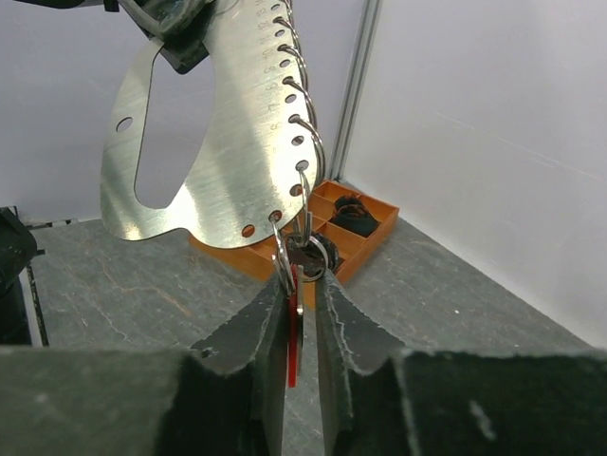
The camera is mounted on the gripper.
camera depth of the spot at pixel (62,253): 629 mm.
the spot at pixel (493,261) vs the spot at pixel (580,213) depth delta: 131 mm.
front-most of the spot at pixel (372,215), the spot at pixel (300,388): The spot at pixel (300,388).
the spot at pixel (464,240) camera depth: 835 mm.
